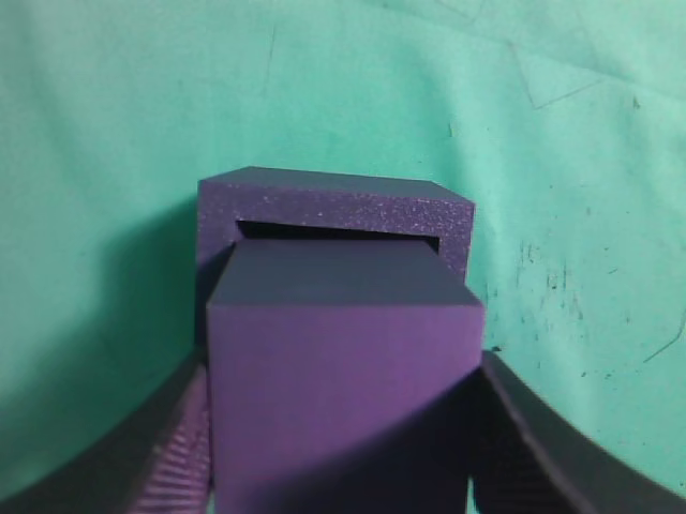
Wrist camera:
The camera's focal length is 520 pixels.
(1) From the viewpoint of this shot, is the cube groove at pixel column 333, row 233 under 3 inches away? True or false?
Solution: False.
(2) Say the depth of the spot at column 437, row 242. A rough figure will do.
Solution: 6 inches.
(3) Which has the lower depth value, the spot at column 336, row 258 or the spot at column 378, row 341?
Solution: The spot at column 378, row 341.
